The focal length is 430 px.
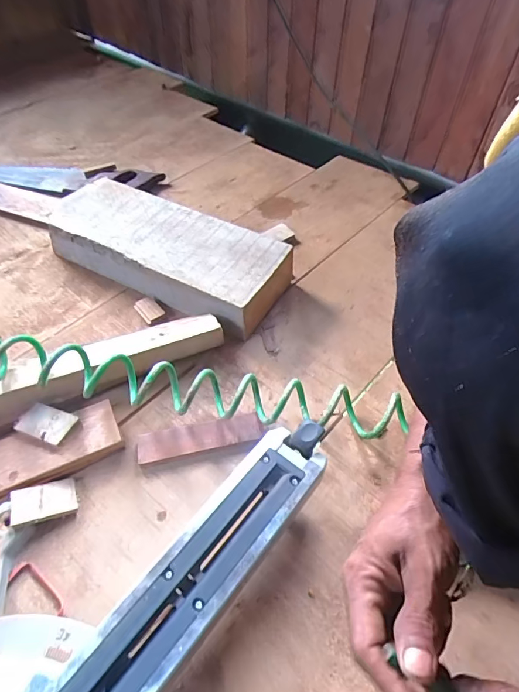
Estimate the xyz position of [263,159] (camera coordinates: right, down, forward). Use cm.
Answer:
(1.0, -41.2, 94.0)

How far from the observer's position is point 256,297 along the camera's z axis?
579 millimetres

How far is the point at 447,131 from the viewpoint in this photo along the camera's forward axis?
2.631ft

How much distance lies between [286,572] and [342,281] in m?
0.438

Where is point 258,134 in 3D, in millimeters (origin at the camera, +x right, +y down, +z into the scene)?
(-3, -620, 1246)

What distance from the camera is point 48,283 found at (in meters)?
0.698

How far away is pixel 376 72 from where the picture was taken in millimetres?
824

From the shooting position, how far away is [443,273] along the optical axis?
14.3 centimetres

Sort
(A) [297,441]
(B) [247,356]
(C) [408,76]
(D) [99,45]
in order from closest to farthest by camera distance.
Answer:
(A) [297,441] → (B) [247,356] → (C) [408,76] → (D) [99,45]

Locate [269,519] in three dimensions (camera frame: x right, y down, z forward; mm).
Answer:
(9, 157, 387)

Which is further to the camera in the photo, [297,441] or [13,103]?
[13,103]

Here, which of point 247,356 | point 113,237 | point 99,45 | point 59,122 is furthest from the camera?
point 99,45

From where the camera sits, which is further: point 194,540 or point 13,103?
point 13,103

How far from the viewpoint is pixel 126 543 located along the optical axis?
445mm

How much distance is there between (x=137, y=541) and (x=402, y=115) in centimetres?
90.1

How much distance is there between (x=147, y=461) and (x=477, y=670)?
1.220ft

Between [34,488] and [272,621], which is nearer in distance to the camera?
[272,621]

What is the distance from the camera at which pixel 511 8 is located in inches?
24.93

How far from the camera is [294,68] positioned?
0.900 metres

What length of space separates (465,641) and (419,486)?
19.9 cm

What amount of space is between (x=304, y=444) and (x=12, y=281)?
57.2 centimetres

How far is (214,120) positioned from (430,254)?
108.3 centimetres

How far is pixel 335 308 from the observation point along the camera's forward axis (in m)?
0.655
